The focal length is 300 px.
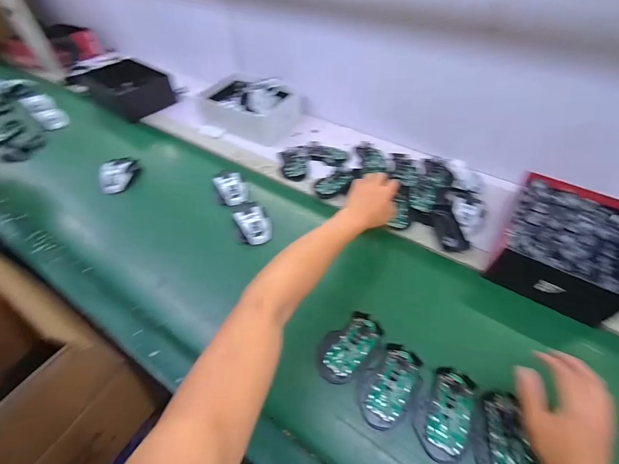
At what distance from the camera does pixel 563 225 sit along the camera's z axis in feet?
1.836

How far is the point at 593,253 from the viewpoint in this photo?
0.532 meters

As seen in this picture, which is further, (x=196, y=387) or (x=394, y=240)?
(x=394, y=240)

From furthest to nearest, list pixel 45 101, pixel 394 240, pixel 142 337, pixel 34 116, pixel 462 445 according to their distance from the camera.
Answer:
pixel 45 101 → pixel 34 116 → pixel 394 240 → pixel 142 337 → pixel 462 445

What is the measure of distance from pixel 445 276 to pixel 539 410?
10.05 inches

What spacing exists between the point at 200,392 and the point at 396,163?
680 mm

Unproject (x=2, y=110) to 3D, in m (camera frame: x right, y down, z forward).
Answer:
(-1.028, -0.408, 1.015)

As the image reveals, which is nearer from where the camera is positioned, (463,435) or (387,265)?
(463,435)

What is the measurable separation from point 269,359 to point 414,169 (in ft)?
1.996

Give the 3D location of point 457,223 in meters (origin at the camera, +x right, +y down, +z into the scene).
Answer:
(0.298, -0.018, 0.610)

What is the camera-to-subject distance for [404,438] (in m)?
0.402

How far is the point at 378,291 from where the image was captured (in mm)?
620

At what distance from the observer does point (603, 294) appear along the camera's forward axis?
0.439 metres

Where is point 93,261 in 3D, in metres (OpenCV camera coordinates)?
(-0.432, 0.060, 0.604)

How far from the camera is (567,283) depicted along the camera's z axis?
1.540ft

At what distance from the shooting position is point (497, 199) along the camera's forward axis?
0.697 metres

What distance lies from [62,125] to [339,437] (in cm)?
109.3

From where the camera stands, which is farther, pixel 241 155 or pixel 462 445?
pixel 241 155

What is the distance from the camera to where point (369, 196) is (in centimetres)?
51.7

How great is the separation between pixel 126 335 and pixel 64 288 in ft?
0.614

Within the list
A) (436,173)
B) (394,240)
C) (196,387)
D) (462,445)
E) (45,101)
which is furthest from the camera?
(45,101)

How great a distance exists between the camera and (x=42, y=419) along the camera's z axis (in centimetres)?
43.4

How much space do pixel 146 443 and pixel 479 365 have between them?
0.514m
